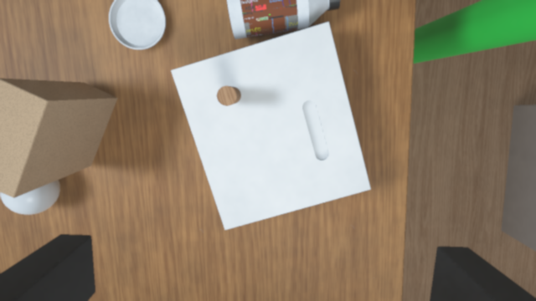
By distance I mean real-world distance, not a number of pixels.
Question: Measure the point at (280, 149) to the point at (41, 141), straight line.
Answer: 25.6 cm.

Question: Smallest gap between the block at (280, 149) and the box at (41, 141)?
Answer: 10.2 cm.

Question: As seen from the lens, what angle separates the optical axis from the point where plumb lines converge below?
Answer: 10°.

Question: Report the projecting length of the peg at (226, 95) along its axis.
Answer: 5.7 cm.

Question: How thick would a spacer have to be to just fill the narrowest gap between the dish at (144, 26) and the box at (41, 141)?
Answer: 7.1 cm.

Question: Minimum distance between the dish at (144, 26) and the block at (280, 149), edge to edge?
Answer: 5.2 cm.

